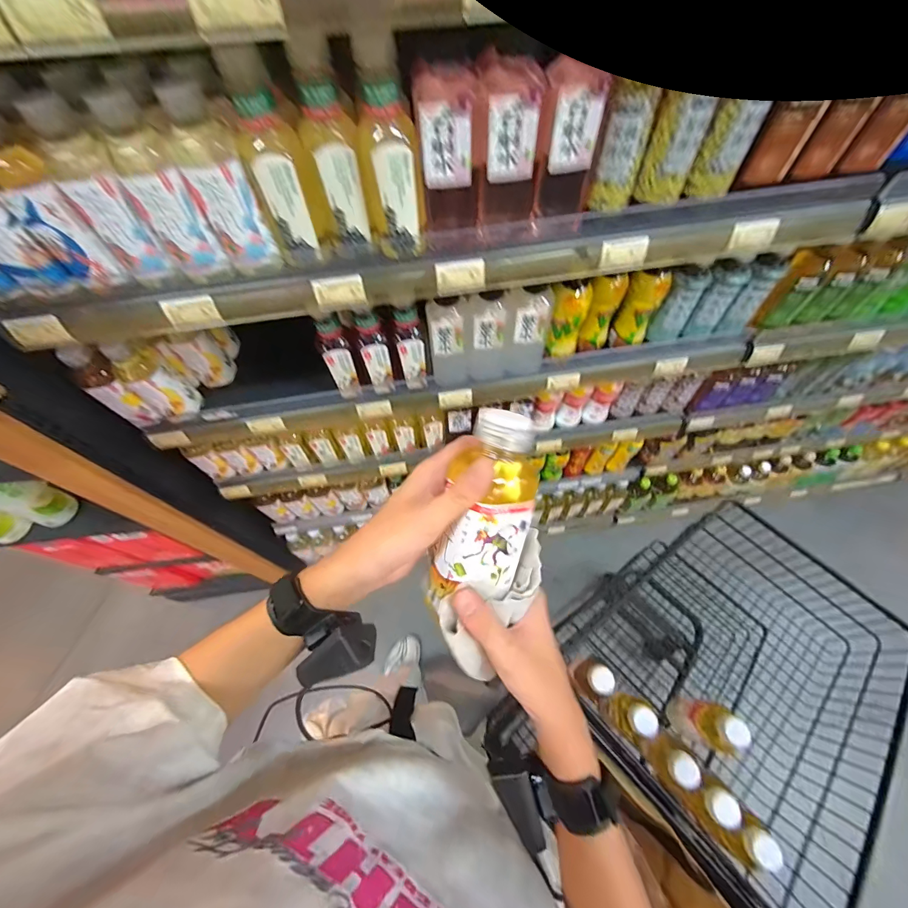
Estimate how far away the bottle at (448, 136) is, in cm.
46.9
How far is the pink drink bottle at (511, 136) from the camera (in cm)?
46.9
